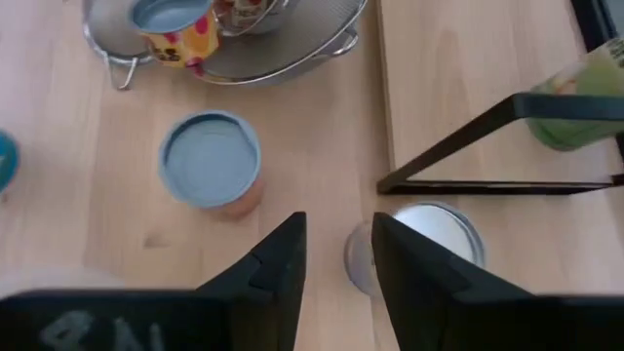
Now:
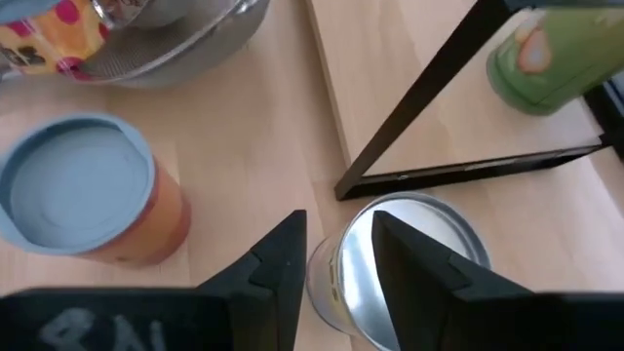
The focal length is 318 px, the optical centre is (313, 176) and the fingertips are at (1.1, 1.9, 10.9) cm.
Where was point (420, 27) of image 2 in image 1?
[473, 64]
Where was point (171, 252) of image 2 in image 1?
[247, 213]
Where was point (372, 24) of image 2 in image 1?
[431, 57]
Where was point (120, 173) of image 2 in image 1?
[236, 157]
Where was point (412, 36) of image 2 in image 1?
[465, 72]
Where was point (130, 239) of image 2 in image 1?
[235, 204]
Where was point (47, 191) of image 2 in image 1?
[188, 160]
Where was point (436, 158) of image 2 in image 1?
[466, 175]
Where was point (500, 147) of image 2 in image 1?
[523, 173]
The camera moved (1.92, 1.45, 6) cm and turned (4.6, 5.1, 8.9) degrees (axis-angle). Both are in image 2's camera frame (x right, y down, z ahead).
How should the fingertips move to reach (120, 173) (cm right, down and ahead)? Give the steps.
Same point in image 1: (236, 157)
Lens distortion: small
Without the rotation = (236, 157) rotated by (-4.6, -5.1, -8.9) degrees = (205, 197)
Parallax in x = 205 - 120 = 85 px
Pixels from centre = 205 - 313 = -108 px
Depth = (focal length · move right - pixels from centre · move ahead) / parallax = (318 · 1.92 - (-108) · 6) / 85 = (610.56 - (-648)) / 85 = 1258.56 / 85 = 14.8 cm
Right of the camera = (x - centre x) · depth / focal length = (120 - 313) · 14.8 / 318 = -9.0 cm
Down from the camera = (y - centre y) · depth / focal length = (173 - 176) · 14.8 / 318 = -0.1 cm
From the fingertips = (right, down, depth) - fingertips = (-9.0, -0.1, 14.8) - (1.1, 1.9, 10.9) = (-10.1, -2.0, 3.9) cm
Between the fingers? no
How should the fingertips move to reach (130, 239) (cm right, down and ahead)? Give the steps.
Same point in image 1: (235, 204)
Lens distortion: small
Without the rotation = (235, 204) rotated by (-4.6, -5.1, -8.9) degrees = (211, 245)
Parallax in x = 211 - 130 = 81 px
Pixels from centre = 211 - 313 = -102 px
Depth = (focal length · move right - pixels from centre · move ahead) / parallax = (318 · 1.92 - (-102) · 6) / 81 = (610.56 - (-612)) / 81 = 1222.56 / 81 = 15.1 cm
Right of the camera = (x - centre x) · depth / focal length = (130 - 313) · 15.1 / 318 = -8.7 cm
Down from the camera = (y - centre y) · depth / focal length = (239 - 176) · 15.1 / 318 = 3.0 cm
From the fingertips = (right, down, depth) - fingertips = (-8.7, 3.0, 15.1) - (1.1, 1.9, 10.9) = (-9.8, 1.1, 4.2) cm
Between the fingers? no
